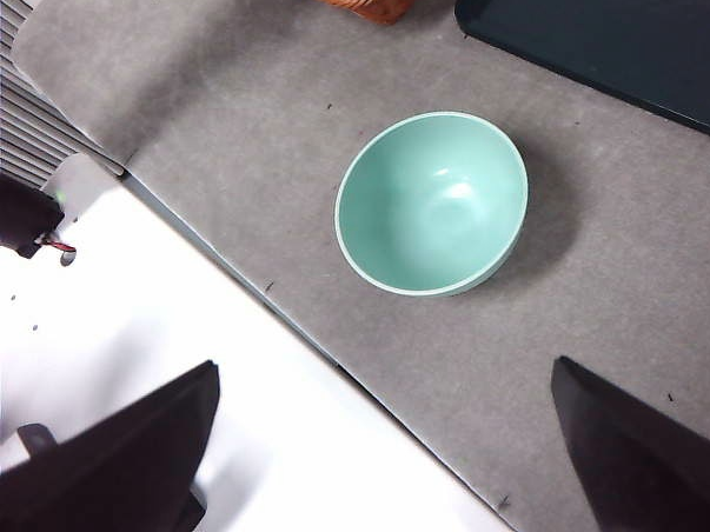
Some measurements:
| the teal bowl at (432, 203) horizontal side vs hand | Right. |
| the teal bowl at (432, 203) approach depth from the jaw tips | 0.25 metres. |
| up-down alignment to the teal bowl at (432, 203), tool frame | Down 0.03 metres. |
